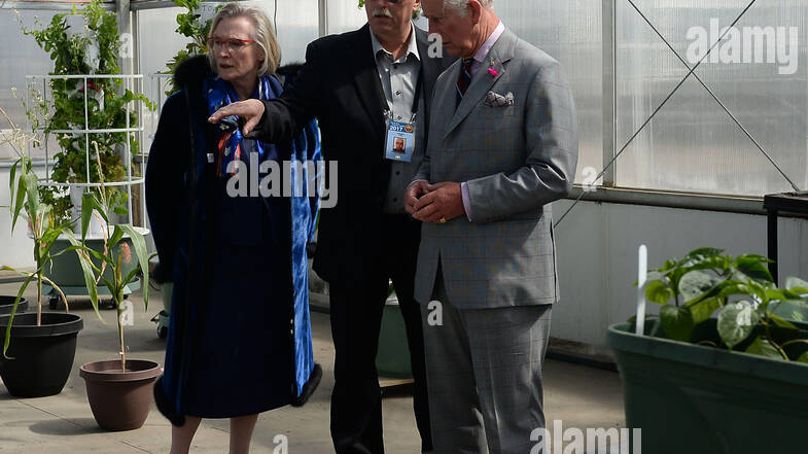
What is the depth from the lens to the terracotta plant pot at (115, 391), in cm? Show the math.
Opposite edges: (79, 373), (161, 373)
Physical span across the view ~ 30.1 cm
Apparent span = 161 - 79 = 82 px
Focal length ~ 1280 px
Distance = focal length * physical span / apparent span = 1280 * 30.1 / 82 = 469.9 cm
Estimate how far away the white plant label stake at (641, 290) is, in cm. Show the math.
Opposite edges: (643, 244), (639, 335)
Physical span across the view ~ 12.4 cm
Apparent span = sqrt((643 - 639)**2 + (335 - 244)**2) = 91 px
Distance = focal length * physical span / apparent span = 1280 * 12.4 / 91 = 174.4 cm
